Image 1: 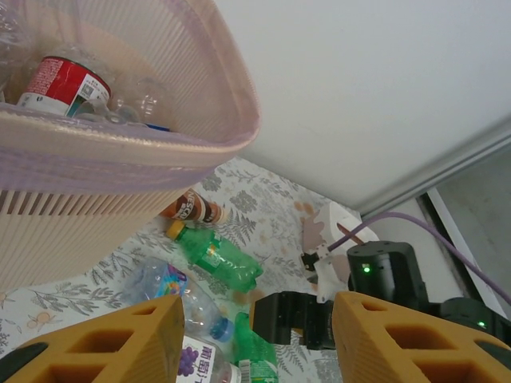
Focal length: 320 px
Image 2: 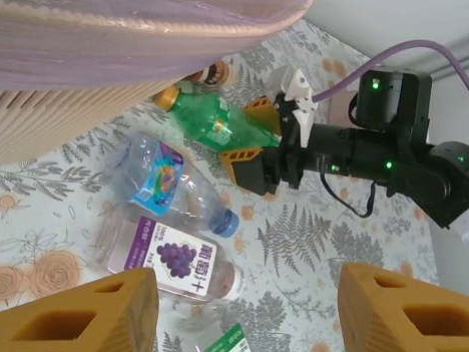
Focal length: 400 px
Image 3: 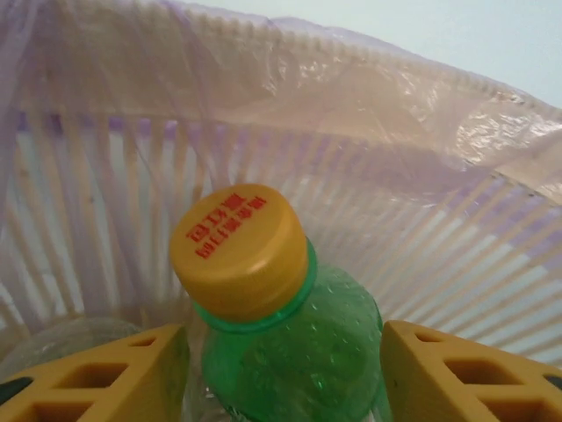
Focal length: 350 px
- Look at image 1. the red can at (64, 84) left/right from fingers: 17 centimetres to the left
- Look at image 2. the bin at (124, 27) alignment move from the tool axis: 3 centimetres to the left / 5 centimetres up
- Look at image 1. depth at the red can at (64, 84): 27 centimetres
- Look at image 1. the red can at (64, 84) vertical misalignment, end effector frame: 4 centimetres up
